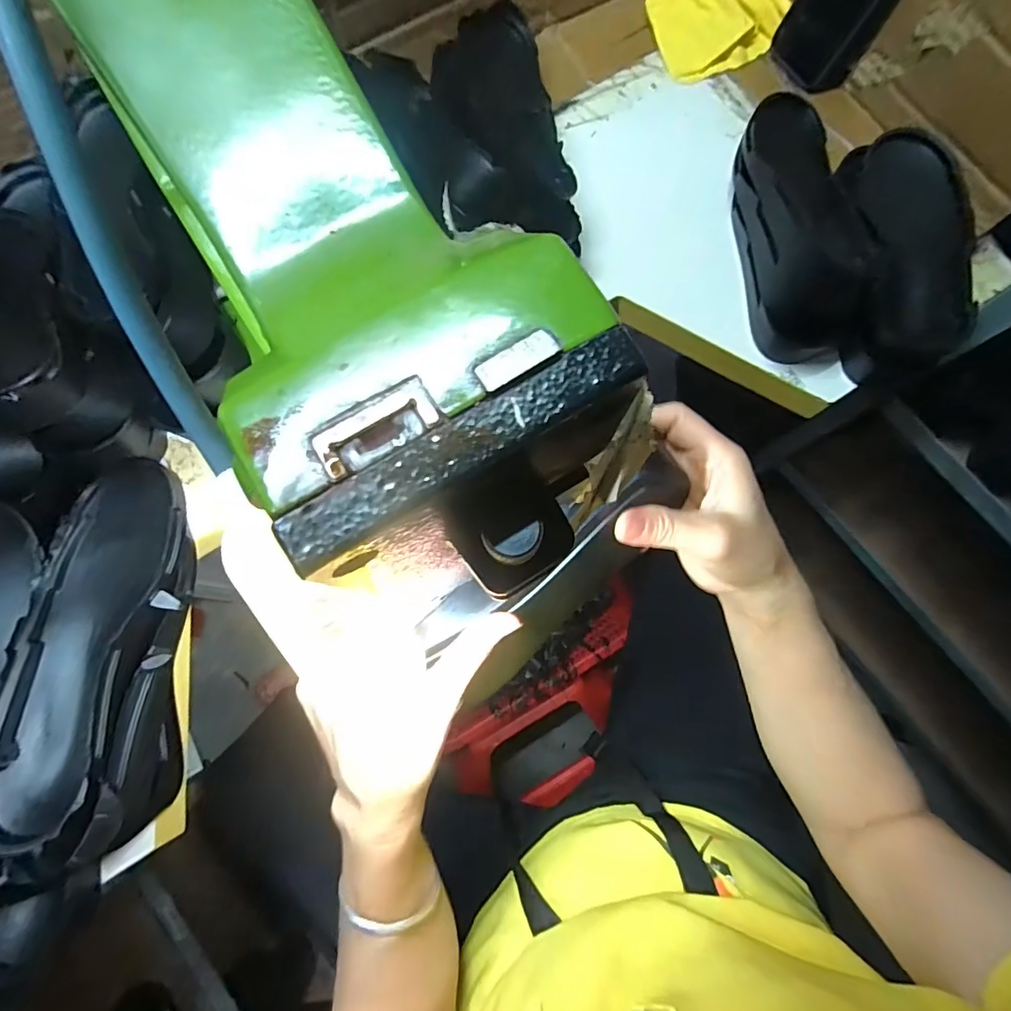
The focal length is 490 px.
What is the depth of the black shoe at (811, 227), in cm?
47.5
